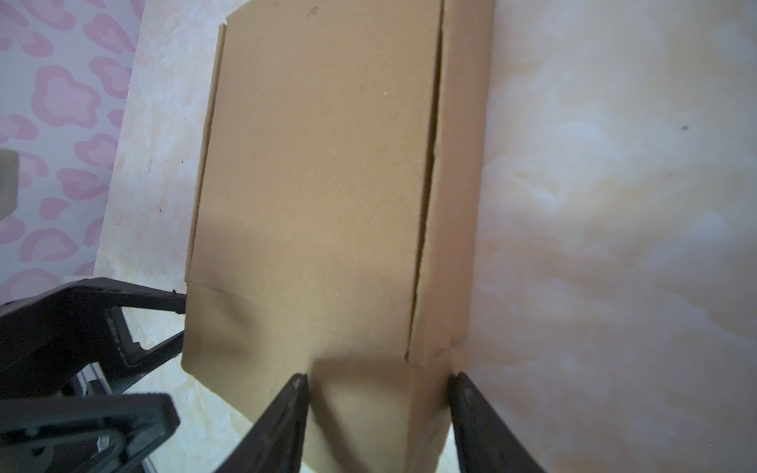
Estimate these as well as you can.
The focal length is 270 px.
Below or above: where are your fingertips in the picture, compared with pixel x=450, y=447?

above

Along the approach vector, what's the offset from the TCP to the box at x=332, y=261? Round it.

2 cm

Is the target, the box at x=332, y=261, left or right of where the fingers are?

left

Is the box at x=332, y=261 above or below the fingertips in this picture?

above

